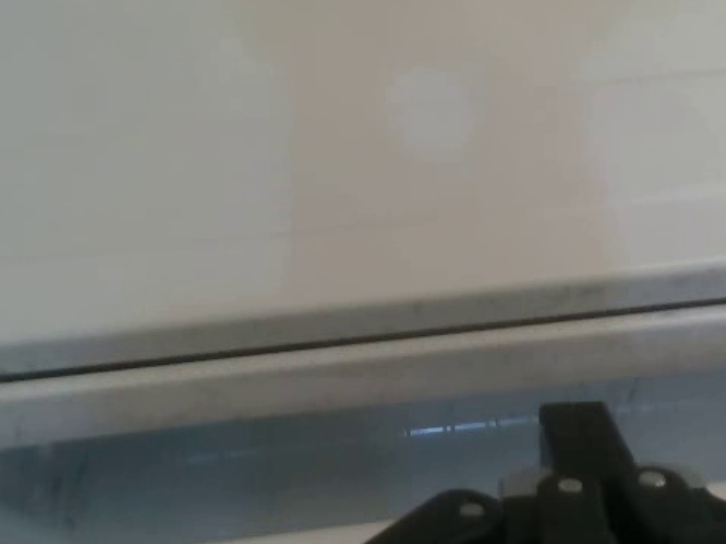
(1) The surface at (200,285) is how far from the camera (cm)?
Solution: 20.7
(2) The surface at (161,506) is how far from the camera (cm)?
Solution: 47.8
(3) The surface at (716,432) is how far from the camera (cm)?
Solution: 48.3
(4) The surface at (128,290) is how far from the camera (cm)?
Solution: 20.7
(5) The surface at (100,282) is how far from the camera (cm)?
Solution: 20.8
(6) The surface at (411,202) is how far from the camera (cm)?
Solution: 21.4
(7) Distance, the surface at (411,202) to the surface at (716,432) (cm)?
Solution: 33.8
